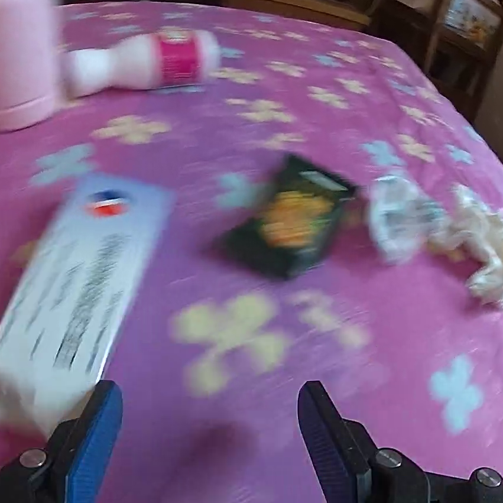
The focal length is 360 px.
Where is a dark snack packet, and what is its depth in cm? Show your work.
Position in the image: (288, 234)
Opposite edges: (266, 199), (328, 248)
Size in pixels = √((328 − 266)² + (248 − 199)²) = 79 px
Actual size ≈ 3.9 cm
Distance = focal length × actual size / size in pixels = 360 × 3.9 / 79 = 17.8 cm
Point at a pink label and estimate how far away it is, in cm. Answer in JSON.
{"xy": [177, 48], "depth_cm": 22.4}
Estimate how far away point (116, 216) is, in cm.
15.3
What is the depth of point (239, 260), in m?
0.17
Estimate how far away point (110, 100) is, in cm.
24.3
